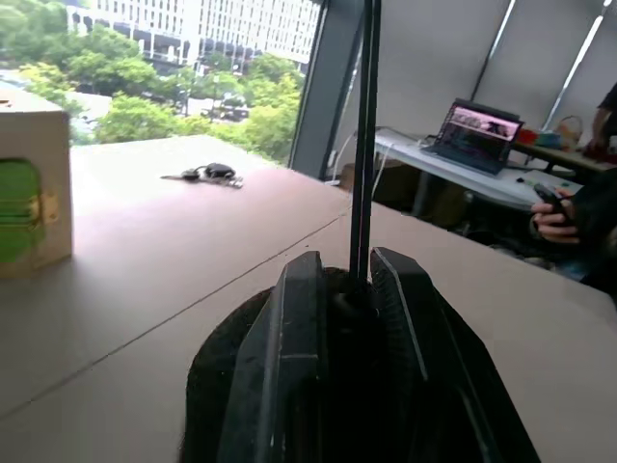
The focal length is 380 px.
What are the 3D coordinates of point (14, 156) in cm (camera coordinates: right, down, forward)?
(-19.2, -5.0, 24.5)

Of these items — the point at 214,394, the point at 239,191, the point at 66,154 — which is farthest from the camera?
the point at 239,191

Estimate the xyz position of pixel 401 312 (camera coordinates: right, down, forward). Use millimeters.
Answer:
(16, 14, 68)

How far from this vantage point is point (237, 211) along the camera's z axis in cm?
49.4

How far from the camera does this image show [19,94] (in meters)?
0.28

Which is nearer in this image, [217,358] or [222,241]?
[217,358]

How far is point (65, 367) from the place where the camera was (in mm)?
234

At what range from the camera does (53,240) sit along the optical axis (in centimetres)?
29.6

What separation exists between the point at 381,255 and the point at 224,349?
0.04 metres

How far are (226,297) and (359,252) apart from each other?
256 mm

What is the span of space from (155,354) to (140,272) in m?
0.10

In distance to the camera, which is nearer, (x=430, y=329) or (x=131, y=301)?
(x=430, y=329)

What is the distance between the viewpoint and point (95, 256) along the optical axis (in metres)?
0.34

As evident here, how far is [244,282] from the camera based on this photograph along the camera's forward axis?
358mm

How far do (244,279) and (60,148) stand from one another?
0.18m

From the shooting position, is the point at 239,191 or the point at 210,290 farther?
the point at 239,191

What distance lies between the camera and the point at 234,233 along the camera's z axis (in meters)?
0.44

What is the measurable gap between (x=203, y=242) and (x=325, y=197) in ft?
0.88

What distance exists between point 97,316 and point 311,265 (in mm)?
256

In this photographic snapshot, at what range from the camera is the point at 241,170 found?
2.115 feet

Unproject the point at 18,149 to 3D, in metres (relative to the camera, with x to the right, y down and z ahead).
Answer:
(-0.190, -0.056, 0.246)

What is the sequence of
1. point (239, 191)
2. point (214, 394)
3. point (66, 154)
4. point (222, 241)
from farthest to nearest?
point (239, 191) → point (222, 241) → point (66, 154) → point (214, 394)

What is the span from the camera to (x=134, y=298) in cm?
30.4
